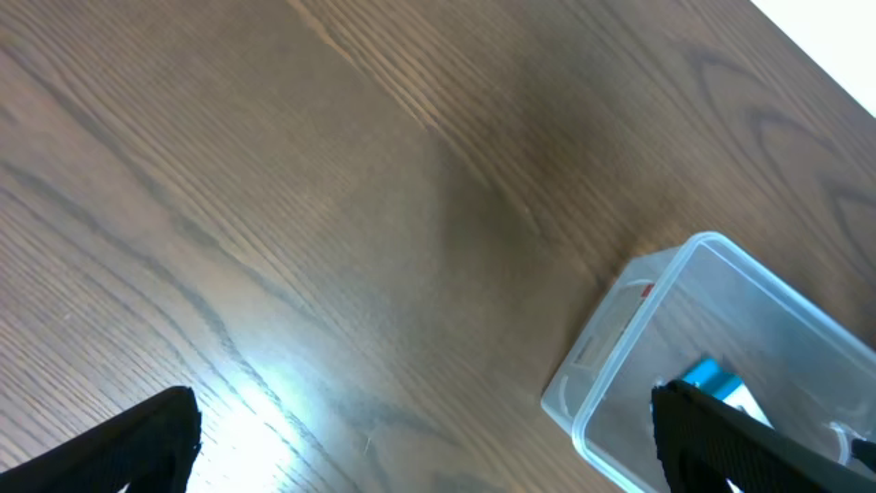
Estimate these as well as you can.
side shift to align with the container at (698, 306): right: 242 mm
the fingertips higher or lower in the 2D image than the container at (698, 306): lower
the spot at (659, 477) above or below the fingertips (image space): below
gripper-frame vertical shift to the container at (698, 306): down: 160 mm
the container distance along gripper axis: 278 mm
